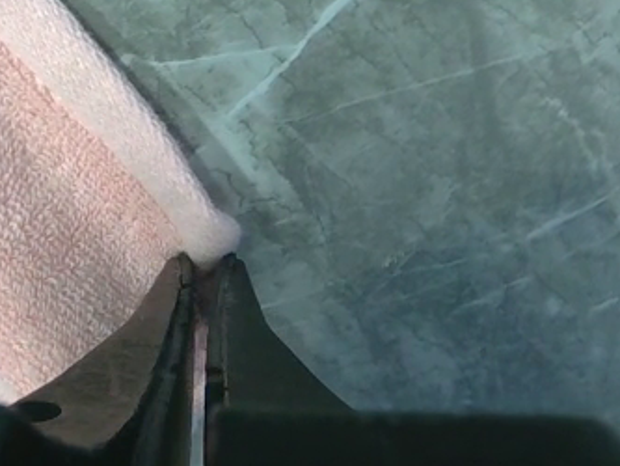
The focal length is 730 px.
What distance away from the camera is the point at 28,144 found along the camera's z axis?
0.14 metres

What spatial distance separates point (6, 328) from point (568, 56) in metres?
0.13

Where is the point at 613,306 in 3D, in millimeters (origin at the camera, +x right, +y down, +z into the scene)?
(65, 16, 167)

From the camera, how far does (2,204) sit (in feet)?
0.46

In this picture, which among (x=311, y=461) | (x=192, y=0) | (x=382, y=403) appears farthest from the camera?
(x=382, y=403)

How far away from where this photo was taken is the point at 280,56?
13.3 cm

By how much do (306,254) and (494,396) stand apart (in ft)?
0.19

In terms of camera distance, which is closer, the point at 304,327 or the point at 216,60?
the point at 216,60

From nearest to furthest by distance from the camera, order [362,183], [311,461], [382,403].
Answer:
[311,461]
[362,183]
[382,403]

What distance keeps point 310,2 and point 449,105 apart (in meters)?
0.03

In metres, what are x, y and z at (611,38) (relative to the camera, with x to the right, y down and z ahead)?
(0.056, -0.036, 0.139)

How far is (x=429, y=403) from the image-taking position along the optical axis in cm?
17.5

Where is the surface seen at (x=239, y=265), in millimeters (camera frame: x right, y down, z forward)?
(-13, 6, 137)

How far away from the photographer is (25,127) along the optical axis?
13.4 cm

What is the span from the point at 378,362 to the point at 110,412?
0.10 metres

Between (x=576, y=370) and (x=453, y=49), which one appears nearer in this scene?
(x=453, y=49)

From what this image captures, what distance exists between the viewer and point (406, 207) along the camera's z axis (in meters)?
0.15

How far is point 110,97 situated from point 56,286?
0.04 m

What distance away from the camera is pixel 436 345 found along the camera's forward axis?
167mm

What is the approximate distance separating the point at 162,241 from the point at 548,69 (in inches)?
3.22

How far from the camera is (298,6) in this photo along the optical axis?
0.425 ft

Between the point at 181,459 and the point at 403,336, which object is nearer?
the point at 181,459

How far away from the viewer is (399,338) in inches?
6.50
